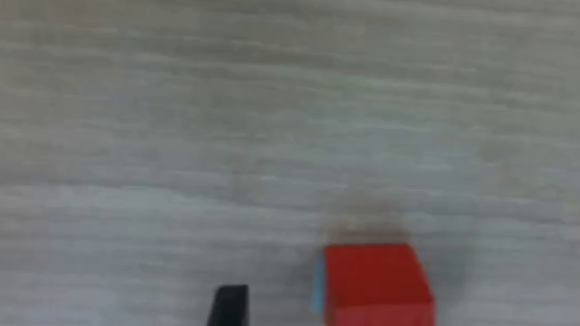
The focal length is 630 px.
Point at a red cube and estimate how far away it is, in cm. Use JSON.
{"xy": [377, 289], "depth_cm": 16.4}
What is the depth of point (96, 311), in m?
0.185
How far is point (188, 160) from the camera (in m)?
0.170
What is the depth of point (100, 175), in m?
0.170
